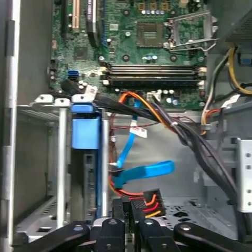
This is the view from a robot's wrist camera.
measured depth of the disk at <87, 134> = 18.1 centimetres
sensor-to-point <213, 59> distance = 34.6 centimetres
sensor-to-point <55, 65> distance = 31.9 centimetres
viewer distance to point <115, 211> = 13.8 centimetres
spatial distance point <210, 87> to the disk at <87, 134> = 23.3 centimetres
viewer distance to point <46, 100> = 18.0 centimetres
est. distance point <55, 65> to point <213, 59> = 25.3 centimetres
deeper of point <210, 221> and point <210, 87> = point <210, 87>
